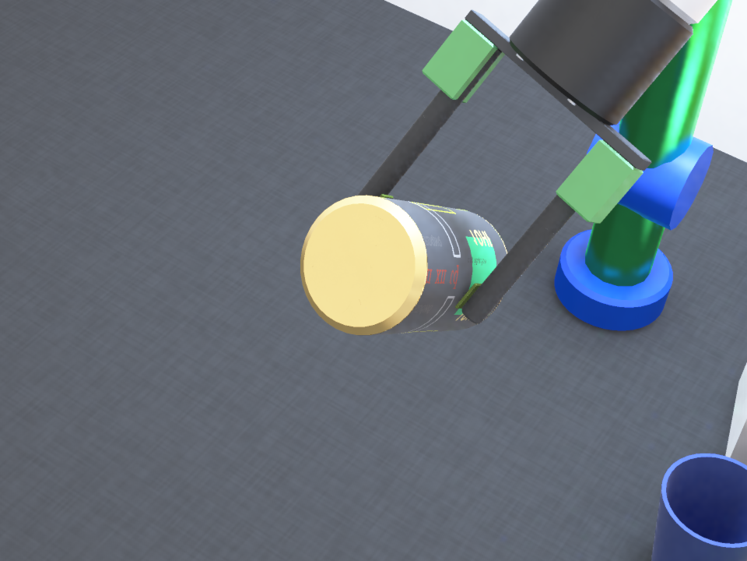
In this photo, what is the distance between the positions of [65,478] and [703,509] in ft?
1.466

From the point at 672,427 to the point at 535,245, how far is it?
0.449 meters

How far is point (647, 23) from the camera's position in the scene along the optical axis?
0.655 m

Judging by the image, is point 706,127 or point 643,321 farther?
point 706,127

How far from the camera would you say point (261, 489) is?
1021 mm

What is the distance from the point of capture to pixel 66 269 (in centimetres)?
115.8

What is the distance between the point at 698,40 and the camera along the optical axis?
0.977 metres

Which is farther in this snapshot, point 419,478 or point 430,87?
point 430,87

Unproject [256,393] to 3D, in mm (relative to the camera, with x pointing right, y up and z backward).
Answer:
(-88, -85, -1084)

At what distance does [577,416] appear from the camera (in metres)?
1.099

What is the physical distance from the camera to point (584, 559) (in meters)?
1.005

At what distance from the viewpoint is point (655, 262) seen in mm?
1179

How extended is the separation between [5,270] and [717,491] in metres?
0.575

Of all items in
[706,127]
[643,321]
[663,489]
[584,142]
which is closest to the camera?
[663,489]

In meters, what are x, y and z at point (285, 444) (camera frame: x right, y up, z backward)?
(-0.064, -0.120, -1.052)

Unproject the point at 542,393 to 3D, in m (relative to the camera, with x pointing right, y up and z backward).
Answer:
(0.131, -0.087, -1.112)

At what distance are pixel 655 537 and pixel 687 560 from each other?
37mm

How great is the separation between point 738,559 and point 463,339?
0.967ft

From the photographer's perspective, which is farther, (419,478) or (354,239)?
(419,478)

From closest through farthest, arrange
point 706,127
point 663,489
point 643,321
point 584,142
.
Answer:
point 663,489 < point 643,321 < point 584,142 < point 706,127

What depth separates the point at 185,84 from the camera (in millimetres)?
1345

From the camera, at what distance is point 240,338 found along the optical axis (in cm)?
112.2

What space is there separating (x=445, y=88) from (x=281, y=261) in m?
0.494
